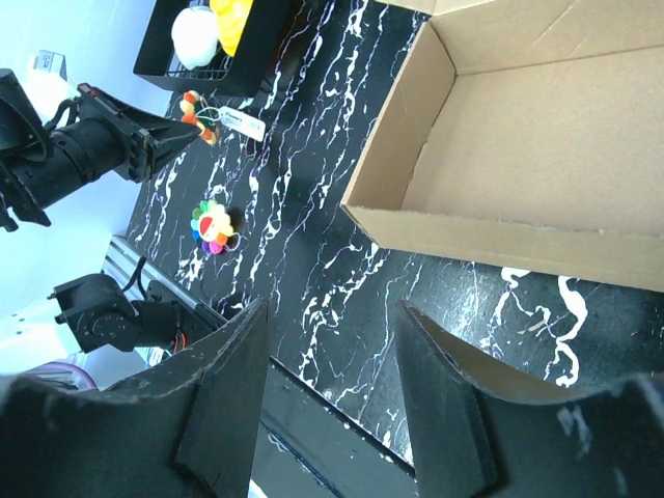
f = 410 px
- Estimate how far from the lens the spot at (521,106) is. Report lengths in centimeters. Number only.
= 31.8
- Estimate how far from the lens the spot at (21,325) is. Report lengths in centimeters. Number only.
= 41.8
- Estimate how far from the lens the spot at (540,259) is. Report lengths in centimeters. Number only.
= 25.1
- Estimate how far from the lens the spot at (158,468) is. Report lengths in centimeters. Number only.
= 6.0
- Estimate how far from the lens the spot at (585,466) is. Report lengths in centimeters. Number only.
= 4.2
